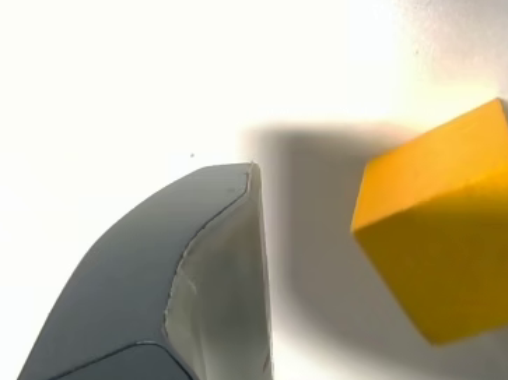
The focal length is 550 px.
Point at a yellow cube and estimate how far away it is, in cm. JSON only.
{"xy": [455, 225], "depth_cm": 12.7}
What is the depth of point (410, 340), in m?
0.19
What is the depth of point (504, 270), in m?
0.13
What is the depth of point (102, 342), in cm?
7.8
